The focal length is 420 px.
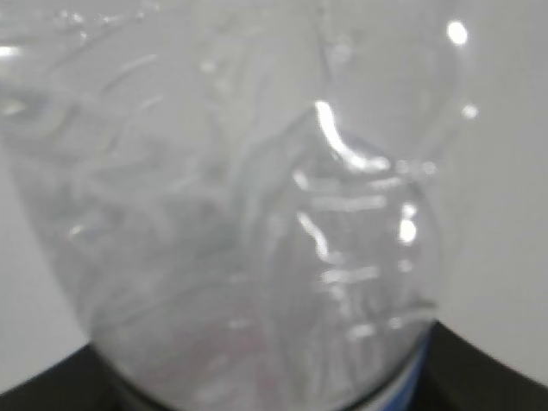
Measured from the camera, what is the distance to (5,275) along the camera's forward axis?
0.764 feet

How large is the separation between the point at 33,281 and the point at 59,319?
3.7cm

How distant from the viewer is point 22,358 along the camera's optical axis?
24.3 cm

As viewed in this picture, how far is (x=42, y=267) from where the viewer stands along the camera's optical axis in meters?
0.252

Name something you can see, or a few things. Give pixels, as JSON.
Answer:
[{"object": "bottle", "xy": [257, 216]}]

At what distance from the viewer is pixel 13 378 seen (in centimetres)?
23.7

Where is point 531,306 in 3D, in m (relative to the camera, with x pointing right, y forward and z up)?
(0.142, 0.237, -0.056)

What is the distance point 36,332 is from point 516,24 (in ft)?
1.208

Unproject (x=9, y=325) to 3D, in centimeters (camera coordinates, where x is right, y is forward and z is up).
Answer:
(-14.4, 23.6, -6.5)

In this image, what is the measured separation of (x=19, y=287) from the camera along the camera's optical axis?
0.241 metres

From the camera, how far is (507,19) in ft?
0.961

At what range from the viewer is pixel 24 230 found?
0.242 metres

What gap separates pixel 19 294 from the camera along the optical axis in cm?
24.1
